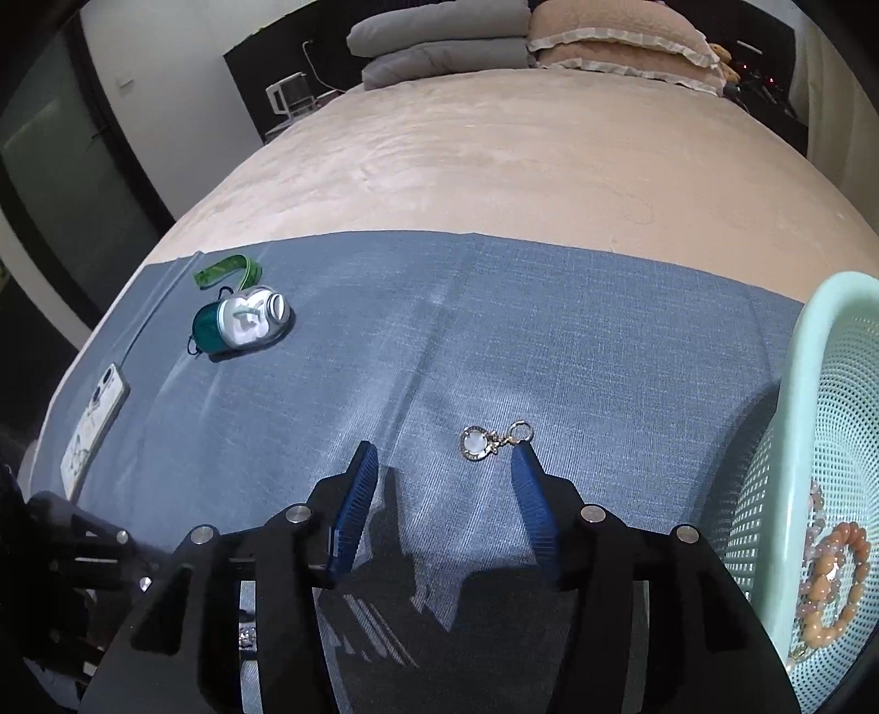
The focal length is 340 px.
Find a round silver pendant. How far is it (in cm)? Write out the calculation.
Position in the image: (477, 442)
Opposite edges: (468, 426), (483, 458)
Size in pixels = √((483 - 468)² + (458 - 426)²) = 35 px
True size ≈ 1.5 cm
Distance = focal length × true size / size in pixels = 340 × 1.5 / 35 = 14.6 cm
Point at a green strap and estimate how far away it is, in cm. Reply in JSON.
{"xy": [206, 278], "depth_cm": 26.6}
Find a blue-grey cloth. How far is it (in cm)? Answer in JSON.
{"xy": [636, 368], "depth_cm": 13.7}
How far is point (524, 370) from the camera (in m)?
0.15
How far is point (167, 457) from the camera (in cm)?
16.4
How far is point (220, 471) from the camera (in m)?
0.15
